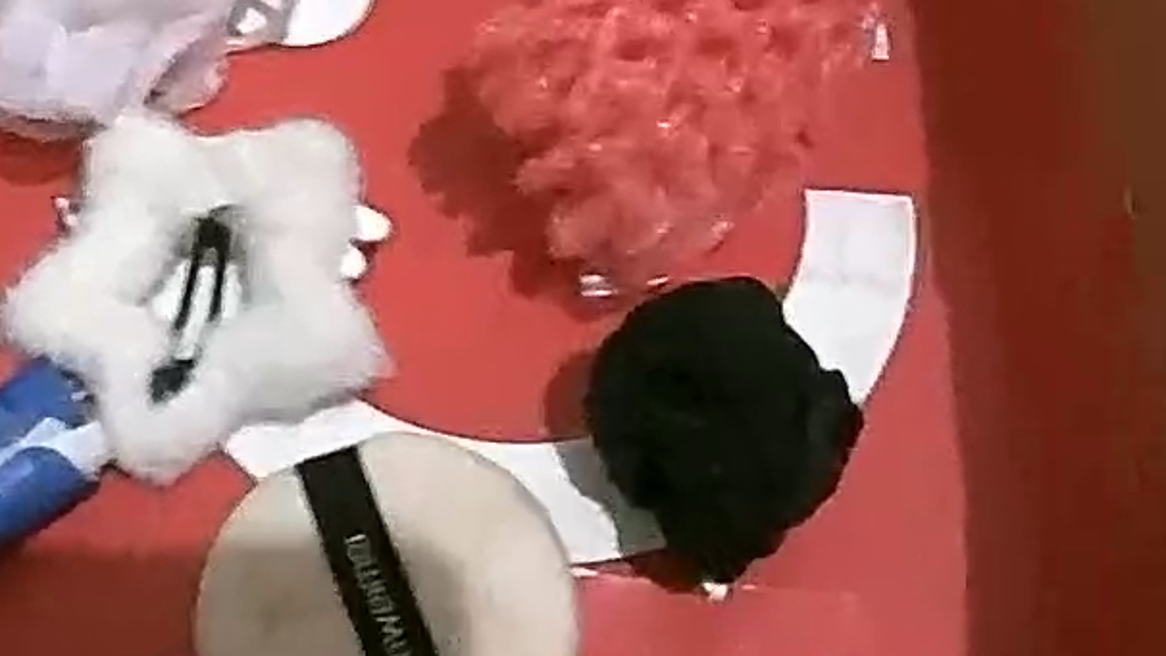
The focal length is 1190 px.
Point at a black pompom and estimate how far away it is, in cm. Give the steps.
Location: (720, 418)
Endpoints: (633, 311), (799, 522)
Size in the image = sqrt((799 - 633)^2 + (522 - 311)^2) = 268 px
True size: about 3.6 cm
Depth = focal length * true size / size in the image = 1190 * 3.6 / 268 = 16.0 cm
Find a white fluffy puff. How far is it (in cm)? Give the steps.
Location: (303, 349)
Endpoints: (31, 353), (356, 199)
Size in the image = sqrt((356 - 31)^2 + (353 - 199)^2) = 360 px
True size: about 5.8 cm
Depth = focal length * true size / size in the image = 1190 * 5.8 / 360 = 19.2 cm
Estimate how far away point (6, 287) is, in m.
0.20
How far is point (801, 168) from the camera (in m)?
0.20
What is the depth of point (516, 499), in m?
0.17
